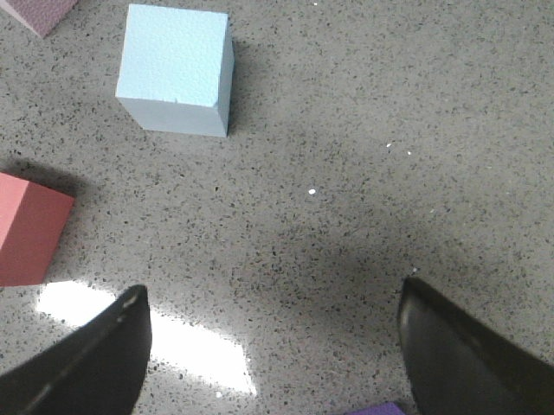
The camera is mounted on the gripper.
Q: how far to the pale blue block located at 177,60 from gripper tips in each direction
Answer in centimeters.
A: 6.0 cm to the left; 5.8 cm up; 16.2 cm forward
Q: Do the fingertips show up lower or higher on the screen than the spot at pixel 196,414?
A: Higher
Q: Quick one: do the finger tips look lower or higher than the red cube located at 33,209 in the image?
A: Lower
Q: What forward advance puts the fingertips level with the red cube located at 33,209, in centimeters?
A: 13.5 cm
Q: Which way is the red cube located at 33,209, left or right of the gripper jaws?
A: Left
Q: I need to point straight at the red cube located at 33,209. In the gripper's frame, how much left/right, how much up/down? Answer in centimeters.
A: 14.5 cm to the left; 2.4 cm down
